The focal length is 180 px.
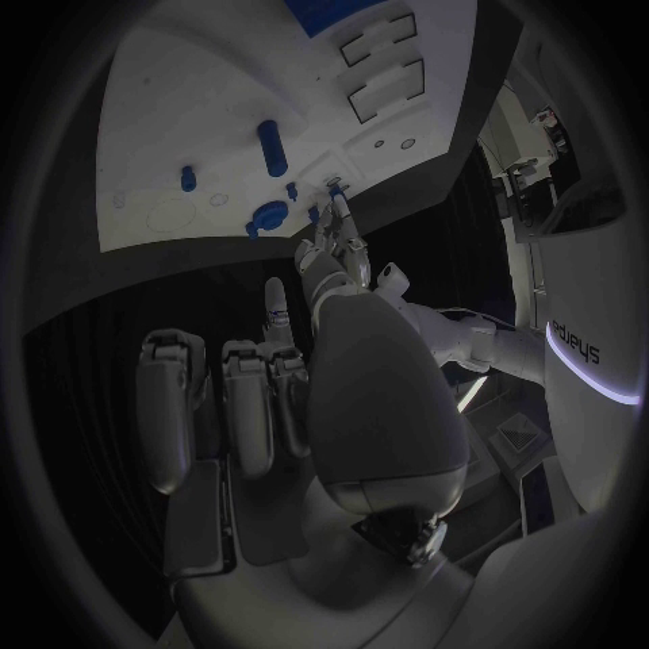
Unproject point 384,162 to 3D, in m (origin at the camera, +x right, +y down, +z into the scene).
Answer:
(0.101, -0.201, 0.232)

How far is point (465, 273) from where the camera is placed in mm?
1050

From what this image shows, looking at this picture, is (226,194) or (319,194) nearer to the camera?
(226,194)

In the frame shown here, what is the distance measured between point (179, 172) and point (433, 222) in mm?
1501

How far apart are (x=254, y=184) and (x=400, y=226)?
1.329m

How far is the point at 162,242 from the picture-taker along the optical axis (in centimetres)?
19.7

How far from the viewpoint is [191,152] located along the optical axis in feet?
0.311

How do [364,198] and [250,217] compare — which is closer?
[250,217]

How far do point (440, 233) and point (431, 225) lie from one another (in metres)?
0.079

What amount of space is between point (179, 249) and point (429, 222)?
1487 mm

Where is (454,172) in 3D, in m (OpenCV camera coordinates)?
(0.331, -0.298, 0.314)

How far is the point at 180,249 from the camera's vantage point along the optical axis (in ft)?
0.798

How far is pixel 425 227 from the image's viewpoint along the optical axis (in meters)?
1.169

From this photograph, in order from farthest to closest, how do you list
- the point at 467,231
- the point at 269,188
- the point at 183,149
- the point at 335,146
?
the point at 467,231 → the point at 269,188 → the point at 335,146 → the point at 183,149

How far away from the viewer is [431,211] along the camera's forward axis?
3.643 ft

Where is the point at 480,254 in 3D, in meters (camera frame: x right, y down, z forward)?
(1.153, -0.396, 0.968)

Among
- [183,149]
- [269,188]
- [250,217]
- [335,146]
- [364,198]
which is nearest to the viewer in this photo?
[183,149]

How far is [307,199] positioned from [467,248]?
1.338 metres

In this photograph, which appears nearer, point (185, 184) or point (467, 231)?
point (185, 184)

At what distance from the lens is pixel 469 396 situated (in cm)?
132.9

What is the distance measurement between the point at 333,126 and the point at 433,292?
1.346 metres

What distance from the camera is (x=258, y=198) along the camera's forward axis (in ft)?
0.744

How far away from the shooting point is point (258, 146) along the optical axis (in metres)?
0.128
